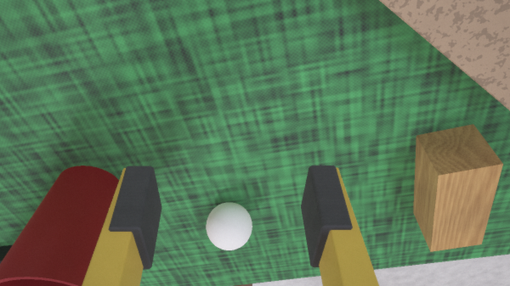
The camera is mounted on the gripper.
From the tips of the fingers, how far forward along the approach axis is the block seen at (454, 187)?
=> The block seen at (454, 187): 85 millimetres.
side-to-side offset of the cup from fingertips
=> 117 millimetres left, approximately.
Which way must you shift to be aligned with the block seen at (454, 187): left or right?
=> The block seen at (454, 187)? right.
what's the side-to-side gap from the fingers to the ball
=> 5 millimetres left, approximately.
